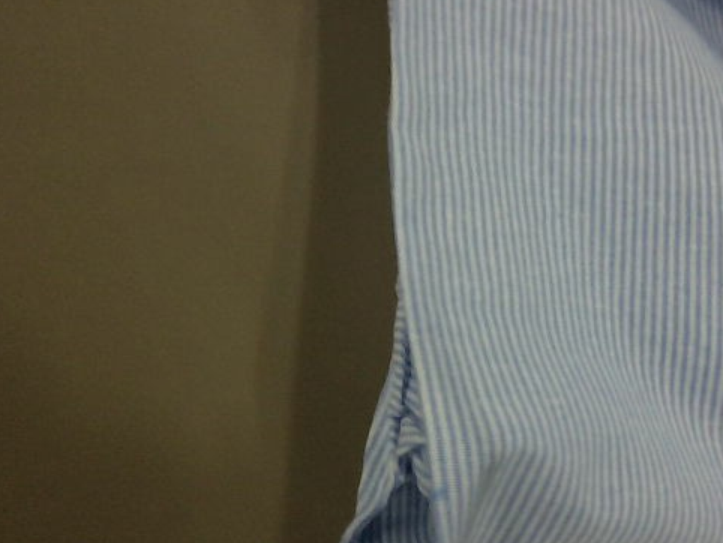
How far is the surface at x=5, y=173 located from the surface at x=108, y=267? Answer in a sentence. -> distance from the surface at x=5, y=173 to the surface at x=108, y=267 is roughly 35 mm
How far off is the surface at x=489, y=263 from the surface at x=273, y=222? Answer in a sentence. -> The distance separating the surface at x=273, y=222 and the surface at x=489, y=263 is roughly 58 mm.
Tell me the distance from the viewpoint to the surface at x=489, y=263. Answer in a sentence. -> The surface at x=489, y=263 has a depth from the camera of 172 mm.
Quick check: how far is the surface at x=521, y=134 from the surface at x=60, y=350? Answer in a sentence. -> A straight line from the surface at x=521, y=134 to the surface at x=60, y=350 would be 130 mm long.
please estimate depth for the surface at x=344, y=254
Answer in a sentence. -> The surface at x=344, y=254 appears at a camera distance of 186 mm.
